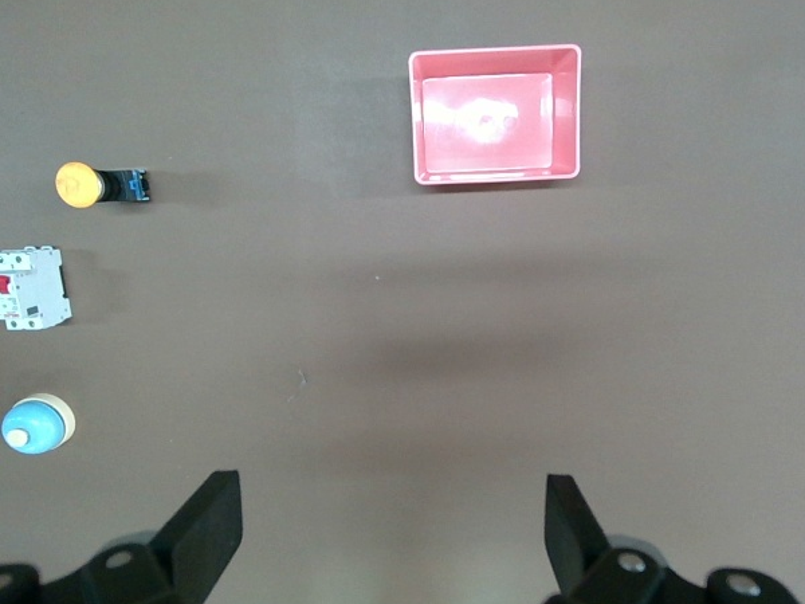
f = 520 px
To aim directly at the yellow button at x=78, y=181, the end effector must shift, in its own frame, up.
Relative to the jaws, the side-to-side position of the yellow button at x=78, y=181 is 29.2 cm left.
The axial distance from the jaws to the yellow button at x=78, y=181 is 30.0 cm.
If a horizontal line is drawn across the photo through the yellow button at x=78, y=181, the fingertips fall below it.
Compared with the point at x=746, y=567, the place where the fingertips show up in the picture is higher.
